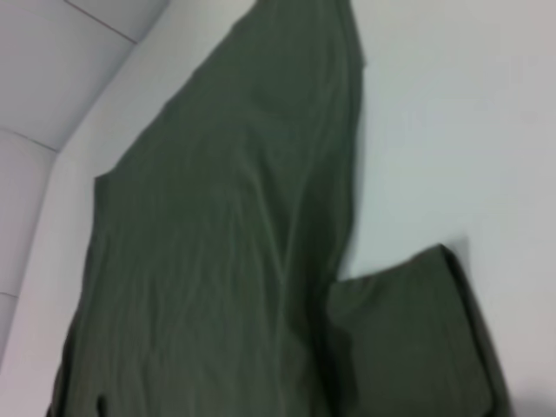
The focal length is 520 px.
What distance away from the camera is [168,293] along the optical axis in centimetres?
51.2

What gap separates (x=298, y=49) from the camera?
1.621 feet

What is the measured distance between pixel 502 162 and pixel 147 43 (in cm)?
82.6

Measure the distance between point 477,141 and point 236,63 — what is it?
14.59 inches

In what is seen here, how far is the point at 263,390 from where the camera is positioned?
13.59 inches

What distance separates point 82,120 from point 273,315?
940 millimetres

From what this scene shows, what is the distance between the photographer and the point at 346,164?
0.36m

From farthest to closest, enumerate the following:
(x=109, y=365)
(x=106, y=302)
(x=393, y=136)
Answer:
(x=106, y=302)
(x=109, y=365)
(x=393, y=136)

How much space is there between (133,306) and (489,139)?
0.42 m

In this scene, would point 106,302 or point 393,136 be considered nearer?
point 393,136

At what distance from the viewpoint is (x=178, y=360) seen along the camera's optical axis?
0.45 m

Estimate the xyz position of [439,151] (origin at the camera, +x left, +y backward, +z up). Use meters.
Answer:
(-0.091, -0.307, 0.034)

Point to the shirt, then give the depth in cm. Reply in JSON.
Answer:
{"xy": [217, 261], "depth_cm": 46.1}

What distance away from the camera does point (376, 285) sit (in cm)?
29.8

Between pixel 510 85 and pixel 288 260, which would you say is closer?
pixel 510 85

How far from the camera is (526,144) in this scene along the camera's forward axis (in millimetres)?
264

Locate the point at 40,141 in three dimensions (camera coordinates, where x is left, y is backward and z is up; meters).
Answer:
(0.545, -1.194, 0.156)

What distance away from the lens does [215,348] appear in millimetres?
406
